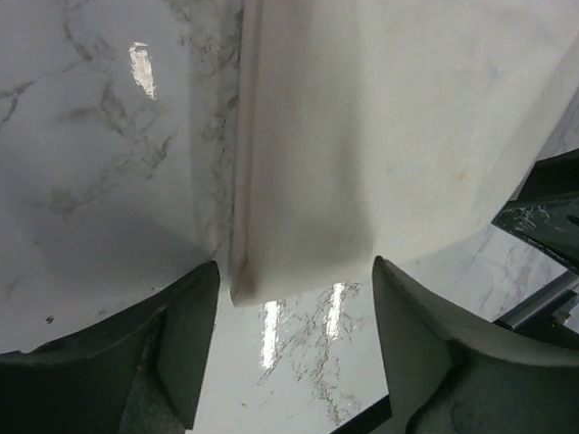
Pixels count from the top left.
Question: Of pixel <229, 330> and pixel <153, 156>, is the latter farther from the camera?
Answer: No

Question: Of pixel <288, 349> and pixel <268, 295>, is the latter farther from the camera?
Answer: No

Question: Of pixel <129, 84> and pixel <242, 206>, is the latter farther from the camera?
Answer: Yes

Question: How far off is pixel <173, 179> from whoever took this picture?
Answer: 5.1 inches

